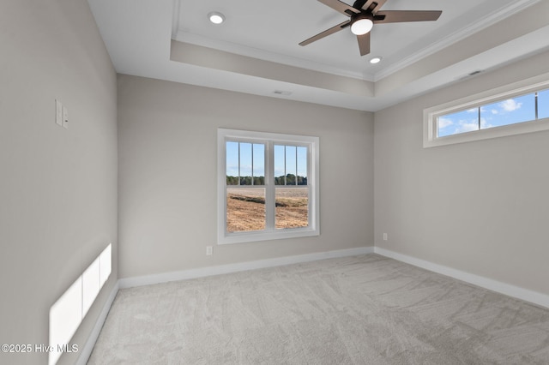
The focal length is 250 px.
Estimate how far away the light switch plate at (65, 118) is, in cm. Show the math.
Opposite edges: (65, 107), (65, 128)
True span ≈ 12.3 cm
Apparent span = 128 − 107 = 21 px
Distance from the camera = focal length × true span ÷ apparent span = 250 × 12.3 ÷ 21 = 146.4 cm
